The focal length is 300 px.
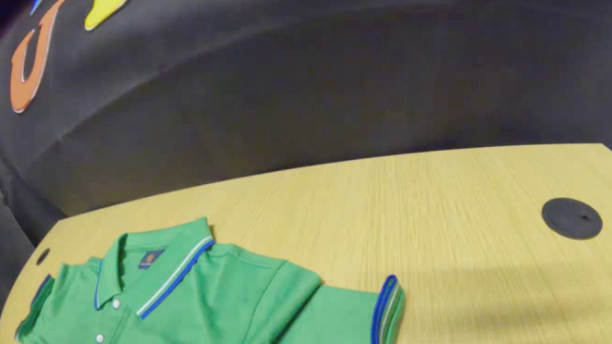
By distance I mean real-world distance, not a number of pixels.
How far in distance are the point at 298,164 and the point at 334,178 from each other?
0.071m

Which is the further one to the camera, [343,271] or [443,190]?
[443,190]

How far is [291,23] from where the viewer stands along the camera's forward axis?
0.873 ft

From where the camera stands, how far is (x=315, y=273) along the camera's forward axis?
7.47 inches

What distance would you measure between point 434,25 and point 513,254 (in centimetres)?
24.4

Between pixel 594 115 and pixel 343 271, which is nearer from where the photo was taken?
pixel 343 271

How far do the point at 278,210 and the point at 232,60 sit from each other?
19.1cm

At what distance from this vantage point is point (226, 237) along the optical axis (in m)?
0.271

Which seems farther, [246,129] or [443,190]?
[246,129]

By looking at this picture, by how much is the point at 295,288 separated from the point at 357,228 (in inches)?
2.91

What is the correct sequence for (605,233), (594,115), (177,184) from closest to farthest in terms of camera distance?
(605,233)
(594,115)
(177,184)

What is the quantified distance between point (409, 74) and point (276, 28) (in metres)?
0.145

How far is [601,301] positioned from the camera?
0.089 meters

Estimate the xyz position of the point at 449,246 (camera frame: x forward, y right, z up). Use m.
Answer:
(0.177, 0.097, -0.056)

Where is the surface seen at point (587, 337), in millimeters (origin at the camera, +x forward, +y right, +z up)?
(76, 144, -92)

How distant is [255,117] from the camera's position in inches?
13.26

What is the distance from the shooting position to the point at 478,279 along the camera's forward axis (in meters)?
0.144

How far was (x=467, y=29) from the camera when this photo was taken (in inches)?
9.05

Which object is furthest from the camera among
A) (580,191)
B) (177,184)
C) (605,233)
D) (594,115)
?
(177,184)

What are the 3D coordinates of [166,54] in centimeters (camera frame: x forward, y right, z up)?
(30.4, -17.6, 16.8)

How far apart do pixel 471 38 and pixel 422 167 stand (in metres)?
0.165

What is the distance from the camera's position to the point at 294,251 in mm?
223

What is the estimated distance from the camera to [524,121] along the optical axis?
0.876ft
